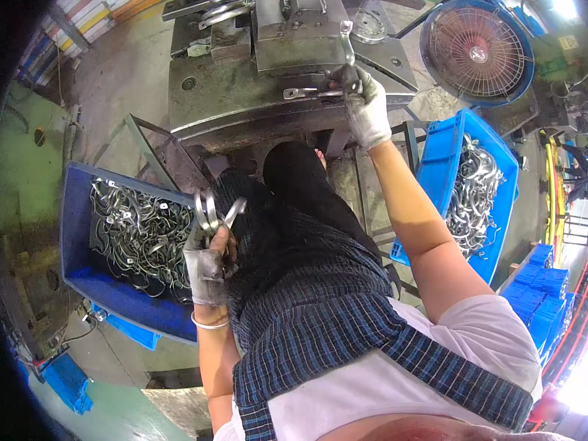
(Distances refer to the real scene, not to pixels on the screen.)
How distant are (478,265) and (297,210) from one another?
625 mm

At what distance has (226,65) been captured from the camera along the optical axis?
28.1 cm

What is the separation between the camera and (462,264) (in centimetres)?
24.8

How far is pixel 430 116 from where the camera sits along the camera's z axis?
110.7cm

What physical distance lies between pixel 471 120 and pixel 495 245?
0.41m

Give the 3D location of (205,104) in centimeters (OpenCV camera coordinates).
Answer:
(-13.7, -16.8, 28.6)

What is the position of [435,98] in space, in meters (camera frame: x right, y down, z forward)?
(0.906, -0.815, 1.116)

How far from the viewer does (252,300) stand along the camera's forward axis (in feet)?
1.31

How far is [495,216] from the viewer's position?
50.3 cm

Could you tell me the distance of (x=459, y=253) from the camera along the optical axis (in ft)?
0.86

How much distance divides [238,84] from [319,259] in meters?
0.34

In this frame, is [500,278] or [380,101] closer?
[380,101]

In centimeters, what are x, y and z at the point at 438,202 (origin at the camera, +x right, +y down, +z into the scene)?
(34.6, -4.3, 46.3)

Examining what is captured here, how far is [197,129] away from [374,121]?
26.2 cm

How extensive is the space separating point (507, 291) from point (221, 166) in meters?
2.06

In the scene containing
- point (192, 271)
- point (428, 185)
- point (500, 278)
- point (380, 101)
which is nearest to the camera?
point (380, 101)

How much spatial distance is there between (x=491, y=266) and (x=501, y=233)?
4.82 inches

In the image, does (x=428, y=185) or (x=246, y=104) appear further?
(x=428, y=185)

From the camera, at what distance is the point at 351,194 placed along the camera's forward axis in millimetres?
1111

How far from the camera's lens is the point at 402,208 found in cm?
29.2

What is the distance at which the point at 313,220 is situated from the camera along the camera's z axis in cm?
47.2

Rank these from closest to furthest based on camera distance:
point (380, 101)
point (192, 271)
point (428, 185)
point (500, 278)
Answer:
point (380, 101) → point (192, 271) → point (428, 185) → point (500, 278)
